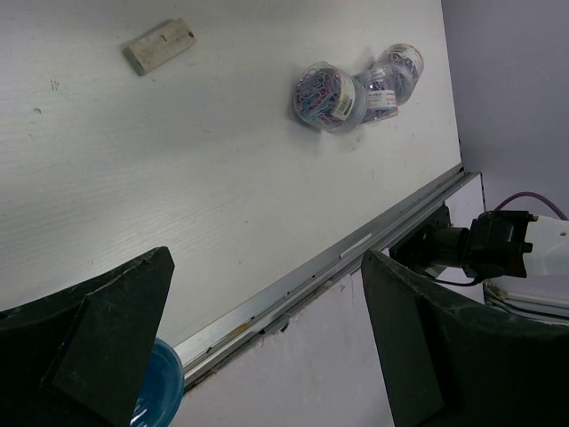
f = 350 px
the small pale block distance from viewpoint - 10 inches
the small pale block side-to-side offset - Left by 3 inches
